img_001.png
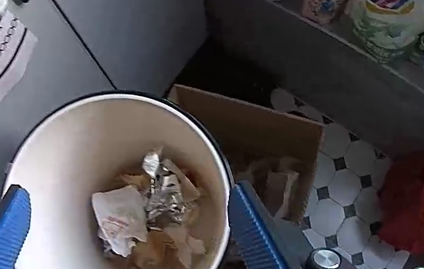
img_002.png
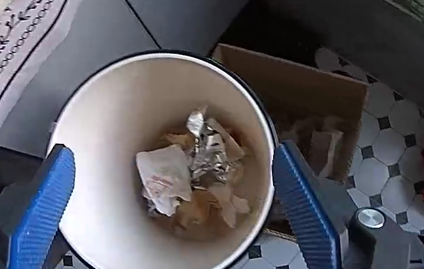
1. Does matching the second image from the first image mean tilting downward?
yes
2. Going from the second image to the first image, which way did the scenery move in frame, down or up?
down
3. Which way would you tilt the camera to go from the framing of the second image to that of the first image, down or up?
up
